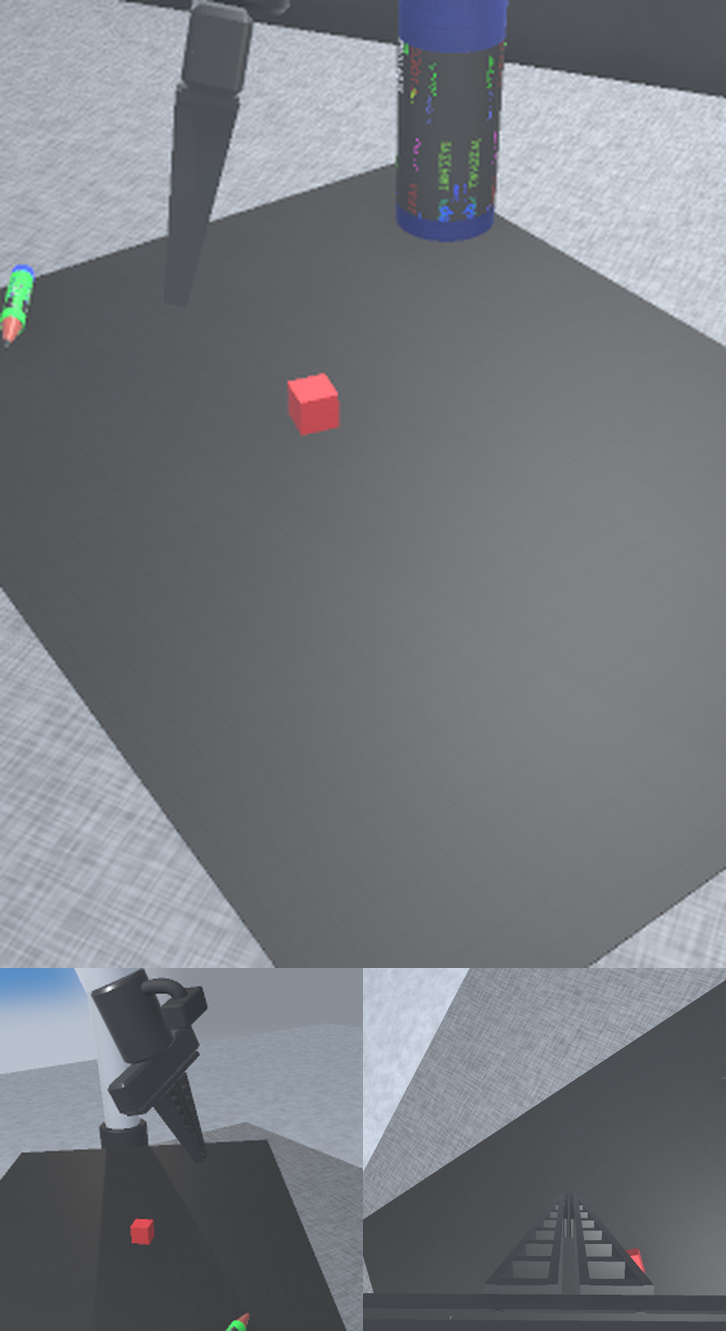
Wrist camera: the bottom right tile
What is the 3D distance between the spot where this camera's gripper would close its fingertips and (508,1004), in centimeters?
27.6

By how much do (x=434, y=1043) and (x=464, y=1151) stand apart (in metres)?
0.16

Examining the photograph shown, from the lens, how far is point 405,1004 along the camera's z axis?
1374mm

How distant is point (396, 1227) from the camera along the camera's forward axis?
352 mm

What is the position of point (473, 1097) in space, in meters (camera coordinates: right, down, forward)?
(-0.089, -0.066, 0.327)

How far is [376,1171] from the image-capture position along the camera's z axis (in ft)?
1.24

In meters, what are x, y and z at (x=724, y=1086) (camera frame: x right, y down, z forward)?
(0.170, -0.060, 0.219)

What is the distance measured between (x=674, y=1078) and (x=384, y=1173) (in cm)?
39.4

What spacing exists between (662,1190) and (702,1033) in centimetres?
15.9

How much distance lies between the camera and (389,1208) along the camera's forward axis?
0.36 metres

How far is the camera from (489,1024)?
328 mm

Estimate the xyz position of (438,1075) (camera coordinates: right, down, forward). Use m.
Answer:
(-0.142, -0.101, 0.352)

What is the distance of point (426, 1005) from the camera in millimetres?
1319

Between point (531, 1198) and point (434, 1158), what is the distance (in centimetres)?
14.9

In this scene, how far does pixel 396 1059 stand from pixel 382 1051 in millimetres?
120

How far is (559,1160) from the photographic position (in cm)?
27.4

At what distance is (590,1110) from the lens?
0.27 meters

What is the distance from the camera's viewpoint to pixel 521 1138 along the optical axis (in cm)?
29.4
